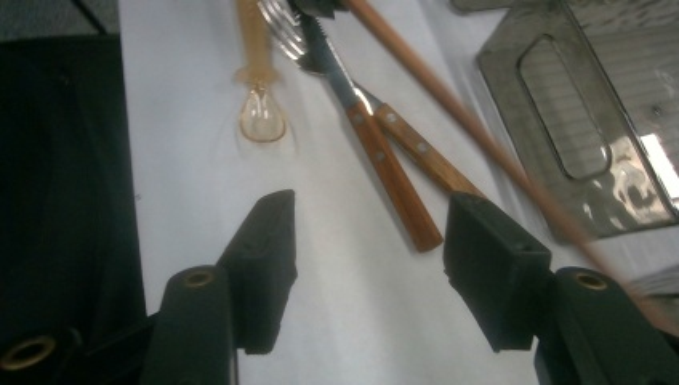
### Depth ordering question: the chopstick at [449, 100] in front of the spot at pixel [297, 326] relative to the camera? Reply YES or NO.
NO

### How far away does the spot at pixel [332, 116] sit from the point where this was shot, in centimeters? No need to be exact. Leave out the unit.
23

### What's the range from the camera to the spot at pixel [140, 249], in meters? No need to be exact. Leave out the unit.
0.19

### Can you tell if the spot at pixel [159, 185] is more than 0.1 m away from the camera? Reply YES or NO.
YES

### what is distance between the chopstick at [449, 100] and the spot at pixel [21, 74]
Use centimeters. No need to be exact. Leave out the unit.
30

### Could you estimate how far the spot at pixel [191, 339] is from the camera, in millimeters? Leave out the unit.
54

